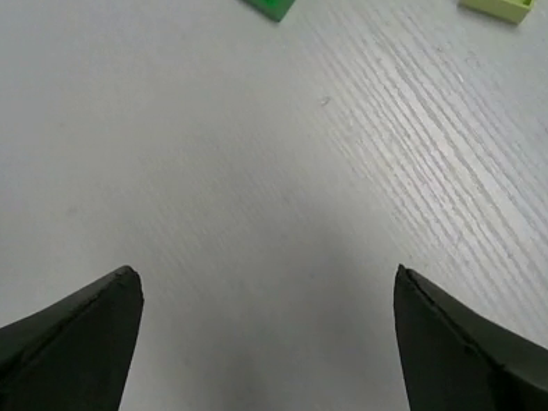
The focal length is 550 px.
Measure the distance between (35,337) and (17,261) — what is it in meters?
0.245

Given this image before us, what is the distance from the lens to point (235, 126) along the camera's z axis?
11.47 inches

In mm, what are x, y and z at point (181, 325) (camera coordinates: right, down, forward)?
(-50, 65, 296)

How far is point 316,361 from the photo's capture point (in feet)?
0.925

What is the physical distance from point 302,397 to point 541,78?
0.201 m

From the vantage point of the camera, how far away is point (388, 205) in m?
0.276

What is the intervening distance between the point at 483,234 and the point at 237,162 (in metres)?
0.131

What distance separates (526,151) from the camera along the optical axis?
0.865ft

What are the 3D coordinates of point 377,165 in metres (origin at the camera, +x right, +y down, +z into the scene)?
(0.053, -0.020, 0.277)

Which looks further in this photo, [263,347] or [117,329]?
[263,347]

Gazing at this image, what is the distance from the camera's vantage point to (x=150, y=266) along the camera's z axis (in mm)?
300

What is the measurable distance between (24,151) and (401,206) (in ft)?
0.699

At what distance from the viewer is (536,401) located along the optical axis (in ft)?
0.211

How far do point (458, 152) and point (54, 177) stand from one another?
220 mm

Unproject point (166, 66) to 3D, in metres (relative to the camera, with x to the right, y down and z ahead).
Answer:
(-0.058, -0.075, 0.299)

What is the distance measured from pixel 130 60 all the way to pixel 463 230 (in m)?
0.199

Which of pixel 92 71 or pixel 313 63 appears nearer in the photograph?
pixel 313 63

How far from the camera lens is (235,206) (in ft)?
0.954

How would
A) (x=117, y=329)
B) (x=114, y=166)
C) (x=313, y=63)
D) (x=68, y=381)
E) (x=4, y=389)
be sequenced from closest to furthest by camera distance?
(x=4, y=389) → (x=68, y=381) → (x=117, y=329) → (x=313, y=63) → (x=114, y=166)

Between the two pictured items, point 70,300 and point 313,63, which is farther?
point 313,63

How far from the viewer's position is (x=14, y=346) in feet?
0.296

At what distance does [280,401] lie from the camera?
0.285m

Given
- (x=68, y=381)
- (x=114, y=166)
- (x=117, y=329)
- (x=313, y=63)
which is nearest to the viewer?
(x=68, y=381)
